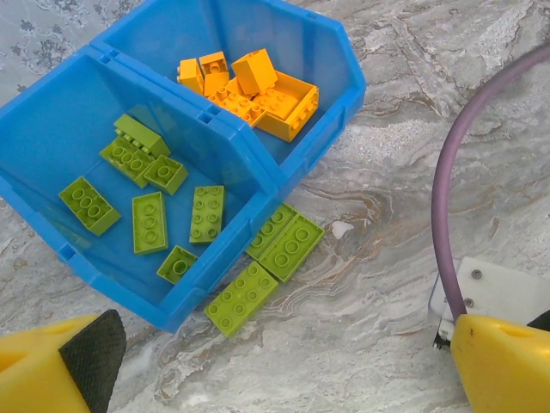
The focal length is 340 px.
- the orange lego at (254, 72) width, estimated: 4cm
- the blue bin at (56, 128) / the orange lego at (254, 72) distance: 22cm
